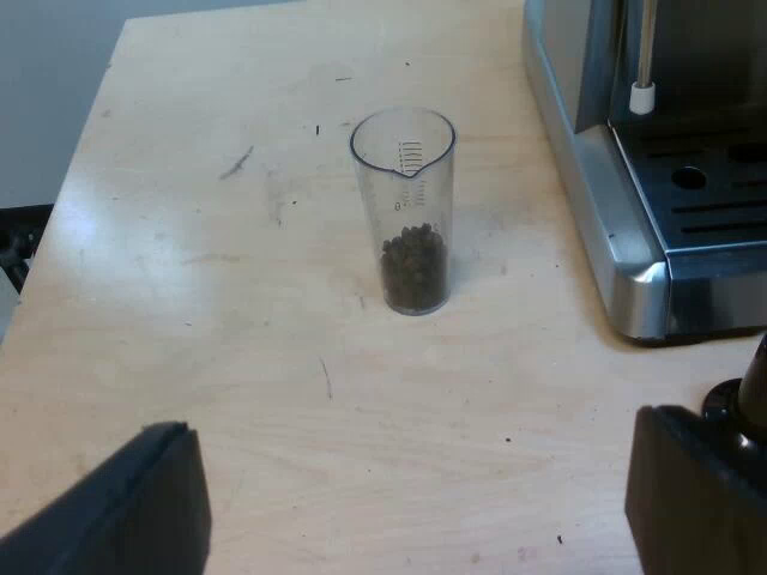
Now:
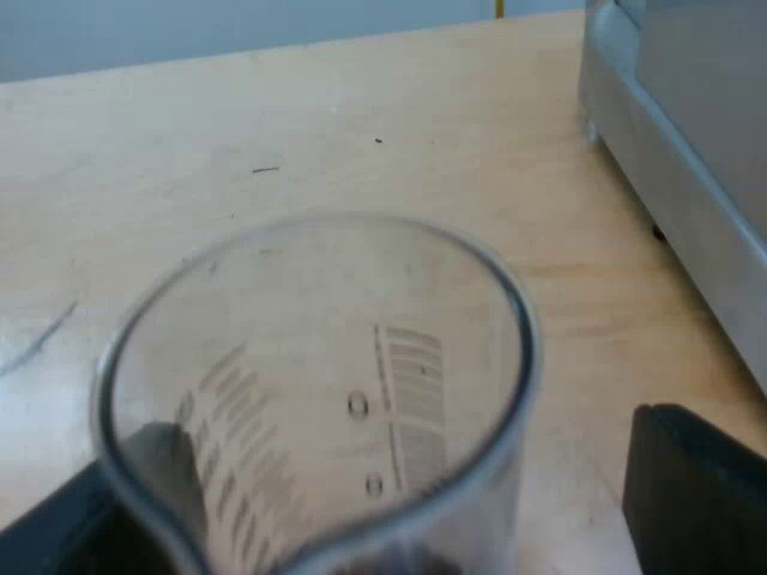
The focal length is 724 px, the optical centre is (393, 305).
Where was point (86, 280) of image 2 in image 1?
[255, 136]
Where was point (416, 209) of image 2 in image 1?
[426, 104]
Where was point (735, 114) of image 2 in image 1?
[564, 64]
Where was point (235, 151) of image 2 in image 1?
[324, 67]
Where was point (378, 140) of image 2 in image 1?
[407, 63]
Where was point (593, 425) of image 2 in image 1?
[499, 202]
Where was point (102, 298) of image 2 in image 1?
[266, 144]
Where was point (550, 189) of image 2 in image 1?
[499, 96]
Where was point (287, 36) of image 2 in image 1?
out of view
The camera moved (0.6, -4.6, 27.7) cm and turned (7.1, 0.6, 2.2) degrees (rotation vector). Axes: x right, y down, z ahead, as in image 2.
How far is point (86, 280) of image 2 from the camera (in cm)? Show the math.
In image 1: (255, 136)
Lens distortion: small
With the camera's turn undone = (255, 136) rotated by (-7.1, -0.6, -2.2) degrees = (245, 234)
Shift in x = 245 − 86 = 159 px
Pixels from centre = 245 − 393 = -148 px
Depth = (focal length × move right − pixels from centre × move ahead) ÷ shift = (724 × 0.6 − (-148) × 27.7) ÷ 159 = (434.4 − (-4099.6)) ÷ 159 = 4534 ÷ 159 = 28.5 cm
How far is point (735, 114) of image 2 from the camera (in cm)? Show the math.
In image 1: (564, 64)
Lens distortion: small
With the camera's turn undone = (564, 64) rotated by (-7.1, -0.6, -2.2) degrees = (543, 155)
Shift in x = 543 − 735 = -192 px
Pixels from centre = 543 − 393 = 150 px
Depth = (focal length × move right − pixels from centre × move ahead) ÷ shift = (724 × 0.6 − 150 × 27.7) ÷ (-192) = (434.4 − 4155) ÷ (-192) = -3720.6 ÷ (-192) = 19.4 cm
